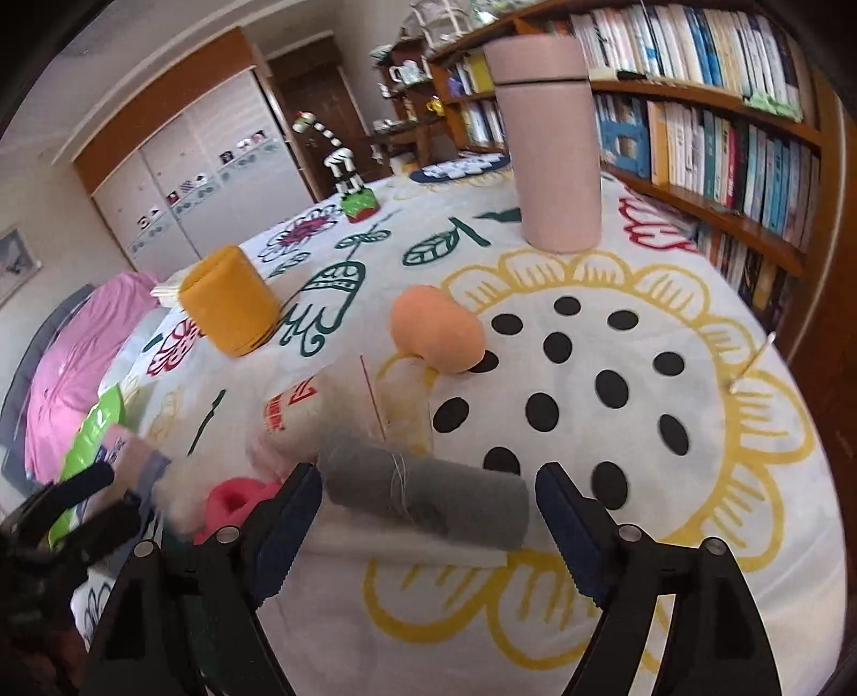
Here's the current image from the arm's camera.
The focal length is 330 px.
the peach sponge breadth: 3.6 cm
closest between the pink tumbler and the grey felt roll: The grey felt roll
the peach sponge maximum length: 5.4 cm
